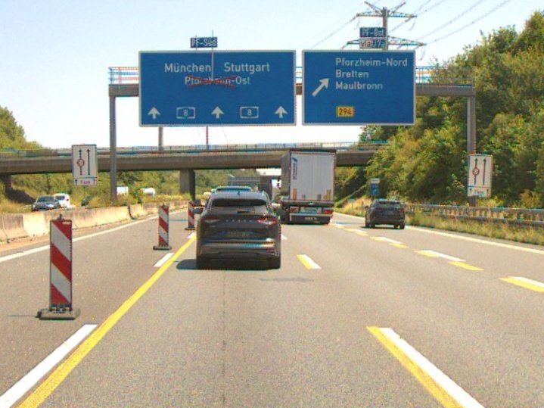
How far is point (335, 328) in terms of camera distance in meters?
14.2

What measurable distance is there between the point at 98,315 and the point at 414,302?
506 centimetres

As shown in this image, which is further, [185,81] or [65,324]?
[185,81]

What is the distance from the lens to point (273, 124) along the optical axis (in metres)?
72.5

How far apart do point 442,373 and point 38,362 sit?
3644mm

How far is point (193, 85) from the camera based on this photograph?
236 feet

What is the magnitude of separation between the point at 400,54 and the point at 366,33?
7.70 feet

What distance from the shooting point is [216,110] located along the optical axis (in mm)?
72326

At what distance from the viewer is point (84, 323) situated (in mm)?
15084

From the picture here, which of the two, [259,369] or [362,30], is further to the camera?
[362,30]

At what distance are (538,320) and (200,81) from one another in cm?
5763

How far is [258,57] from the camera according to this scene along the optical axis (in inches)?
2851

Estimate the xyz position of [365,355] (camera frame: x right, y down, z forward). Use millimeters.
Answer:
(905, 1401, 11859)

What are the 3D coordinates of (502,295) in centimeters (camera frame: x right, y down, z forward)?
(371, 140, 1971)

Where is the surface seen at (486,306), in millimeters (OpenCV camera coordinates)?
(3052, 1394, 17339)

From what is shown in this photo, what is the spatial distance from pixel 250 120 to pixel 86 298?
179 feet

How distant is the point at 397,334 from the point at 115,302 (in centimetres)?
529

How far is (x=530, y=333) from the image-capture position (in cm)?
1408

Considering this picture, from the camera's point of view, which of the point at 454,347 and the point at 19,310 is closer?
the point at 454,347

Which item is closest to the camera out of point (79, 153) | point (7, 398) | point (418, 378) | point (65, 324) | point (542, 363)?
point (7, 398)

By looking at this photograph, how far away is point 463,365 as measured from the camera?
11275 millimetres

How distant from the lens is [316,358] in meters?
11.7

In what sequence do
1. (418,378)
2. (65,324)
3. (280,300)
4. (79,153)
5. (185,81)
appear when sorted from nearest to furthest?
(418,378) < (65,324) < (280,300) < (79,153) < (185,81)
